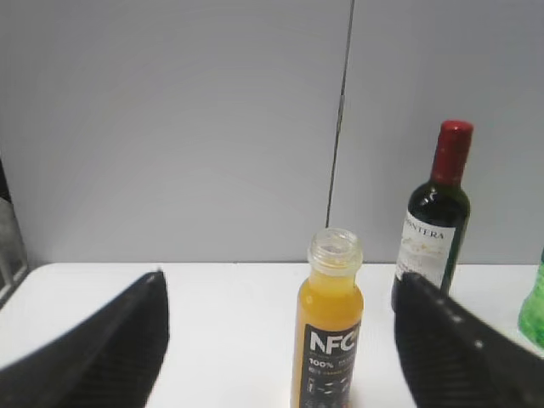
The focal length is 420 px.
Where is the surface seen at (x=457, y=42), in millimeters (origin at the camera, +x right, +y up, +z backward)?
(196, 161, -451)

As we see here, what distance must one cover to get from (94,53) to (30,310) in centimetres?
30.6

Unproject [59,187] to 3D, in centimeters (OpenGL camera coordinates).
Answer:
(-26.9, 0.6, -52.5)

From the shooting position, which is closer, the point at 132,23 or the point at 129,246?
the point at 132,23

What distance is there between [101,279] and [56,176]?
0.142 meters

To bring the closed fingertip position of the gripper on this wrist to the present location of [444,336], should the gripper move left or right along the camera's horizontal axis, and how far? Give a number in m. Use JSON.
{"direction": "right", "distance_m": 0.034}

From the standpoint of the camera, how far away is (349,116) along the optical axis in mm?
487

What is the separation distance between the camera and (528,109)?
0.486m

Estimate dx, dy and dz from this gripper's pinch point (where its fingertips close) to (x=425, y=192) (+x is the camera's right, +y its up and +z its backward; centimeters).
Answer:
(14.6, 3.2, -29.0)

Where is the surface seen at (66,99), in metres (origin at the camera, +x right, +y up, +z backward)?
(-0.234, 0.104, -0.474)

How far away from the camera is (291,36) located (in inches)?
17.52

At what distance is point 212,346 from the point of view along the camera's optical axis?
44.3cm

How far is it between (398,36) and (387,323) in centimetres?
31.4

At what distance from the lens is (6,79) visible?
463mm

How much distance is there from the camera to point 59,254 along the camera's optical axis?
571 mm

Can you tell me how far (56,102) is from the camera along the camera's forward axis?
476mm

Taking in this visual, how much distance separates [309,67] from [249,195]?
0.571ft

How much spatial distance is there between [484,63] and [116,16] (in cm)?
39.7

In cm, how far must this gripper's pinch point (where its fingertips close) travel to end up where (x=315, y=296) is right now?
18.4

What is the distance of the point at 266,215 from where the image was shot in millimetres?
545

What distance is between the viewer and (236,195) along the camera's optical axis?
0.532 meters

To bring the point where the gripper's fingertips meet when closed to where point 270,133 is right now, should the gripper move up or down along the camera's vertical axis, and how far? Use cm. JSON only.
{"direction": "up", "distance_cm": 10.3}
